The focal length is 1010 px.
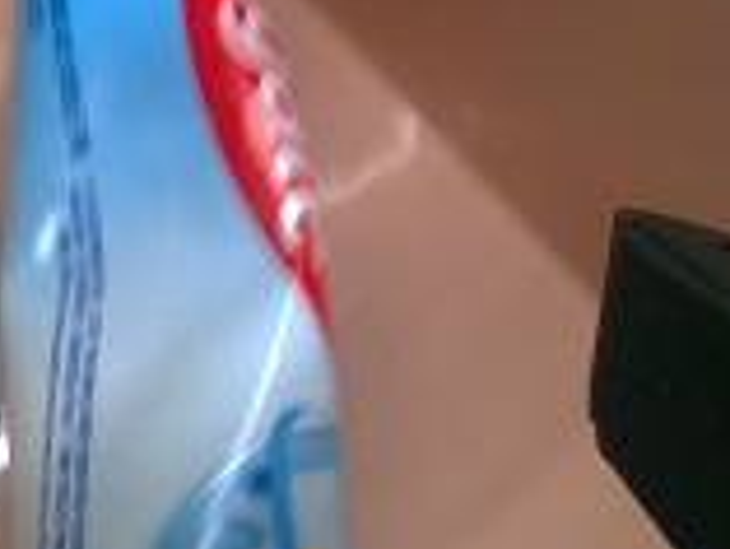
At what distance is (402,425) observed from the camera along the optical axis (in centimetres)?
16.7

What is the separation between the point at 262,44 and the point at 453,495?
7.6 centimetres

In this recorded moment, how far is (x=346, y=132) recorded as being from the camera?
188 mm

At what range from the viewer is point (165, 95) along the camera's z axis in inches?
5.66

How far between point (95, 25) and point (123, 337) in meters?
0.051

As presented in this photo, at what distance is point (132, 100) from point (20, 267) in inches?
1.16

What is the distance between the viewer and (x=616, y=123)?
16.2 centimetres

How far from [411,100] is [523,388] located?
56mm

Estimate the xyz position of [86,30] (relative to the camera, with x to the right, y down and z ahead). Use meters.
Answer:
(-0.043, -0.037, 0.149)

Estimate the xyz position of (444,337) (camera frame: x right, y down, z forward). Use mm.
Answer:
(12, 10, 175)

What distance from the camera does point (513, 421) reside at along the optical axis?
17.2 cm

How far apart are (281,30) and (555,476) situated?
95 millimetres

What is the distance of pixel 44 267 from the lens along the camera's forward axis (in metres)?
0.136

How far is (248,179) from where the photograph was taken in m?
0.140

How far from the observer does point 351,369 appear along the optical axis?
0.557 ft

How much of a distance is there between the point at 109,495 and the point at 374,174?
85 millimetres

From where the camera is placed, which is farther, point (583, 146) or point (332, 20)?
point (332, 20)

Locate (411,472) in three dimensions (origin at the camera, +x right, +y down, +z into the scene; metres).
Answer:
(0.007, 0.031, 0.165)

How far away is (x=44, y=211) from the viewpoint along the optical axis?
0.140m
